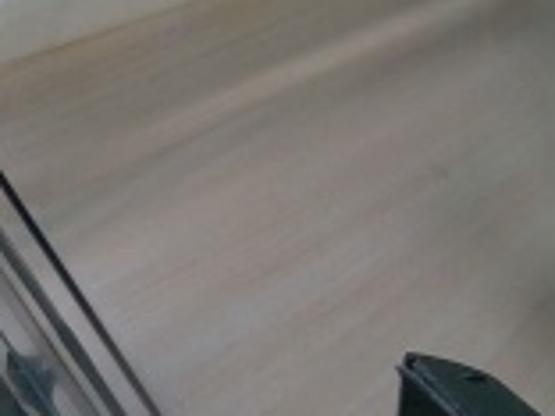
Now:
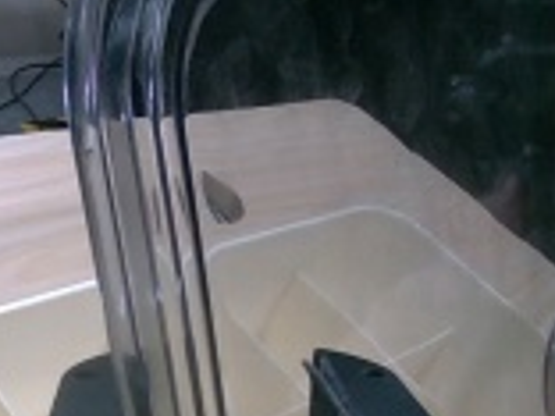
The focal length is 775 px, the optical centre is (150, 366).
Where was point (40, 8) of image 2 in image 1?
out of view
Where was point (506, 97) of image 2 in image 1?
out of view
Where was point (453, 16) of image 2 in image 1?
out of view
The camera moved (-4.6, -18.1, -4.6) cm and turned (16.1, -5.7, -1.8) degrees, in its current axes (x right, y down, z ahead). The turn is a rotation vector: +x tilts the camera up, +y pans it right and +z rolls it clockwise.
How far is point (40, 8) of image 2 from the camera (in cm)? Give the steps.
Match in image 1: out of view, so can't triangulate
Depth ≈ 201.6 cm
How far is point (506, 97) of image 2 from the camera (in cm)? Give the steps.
Match in image 1: out of view, so can't triangulate
Depth ≈ 21.2 cm
